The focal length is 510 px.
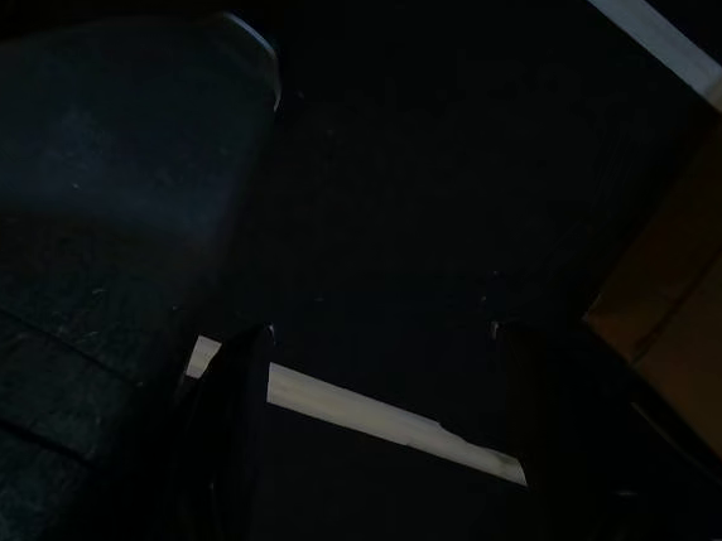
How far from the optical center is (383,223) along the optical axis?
53.8 cm

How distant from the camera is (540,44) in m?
0.509

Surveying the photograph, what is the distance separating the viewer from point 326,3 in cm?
48.0

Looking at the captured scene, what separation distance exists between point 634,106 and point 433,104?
22.4 cm

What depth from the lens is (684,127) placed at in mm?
576

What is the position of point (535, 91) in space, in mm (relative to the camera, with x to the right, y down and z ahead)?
(178, -183, 523)

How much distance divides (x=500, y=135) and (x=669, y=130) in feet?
0.664

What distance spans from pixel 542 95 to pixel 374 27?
0.185 m

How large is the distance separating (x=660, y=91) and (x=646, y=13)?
0.267ft

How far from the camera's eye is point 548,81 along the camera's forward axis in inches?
20.57

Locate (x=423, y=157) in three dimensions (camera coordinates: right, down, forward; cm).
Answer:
(6.4, -11.7, 52.6)

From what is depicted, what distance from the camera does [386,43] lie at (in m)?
0.493

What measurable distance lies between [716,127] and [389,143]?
37.9 centimetres

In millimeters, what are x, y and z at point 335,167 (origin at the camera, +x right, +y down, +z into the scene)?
(-27, -105, 518)

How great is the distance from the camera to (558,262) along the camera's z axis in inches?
23.68

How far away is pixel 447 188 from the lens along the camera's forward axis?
21.15 inches

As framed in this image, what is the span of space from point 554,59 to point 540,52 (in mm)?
17

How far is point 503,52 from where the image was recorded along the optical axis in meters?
0.505
